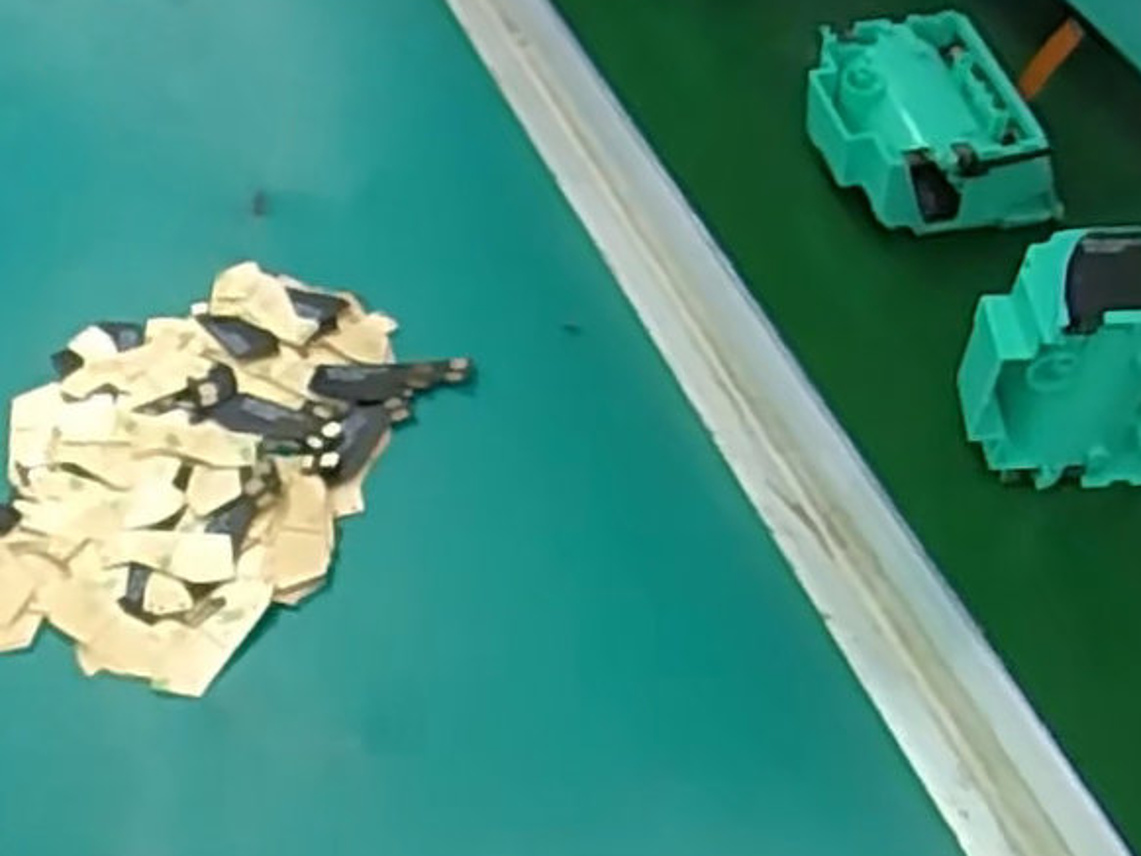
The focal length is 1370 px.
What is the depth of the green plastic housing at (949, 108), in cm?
47.9
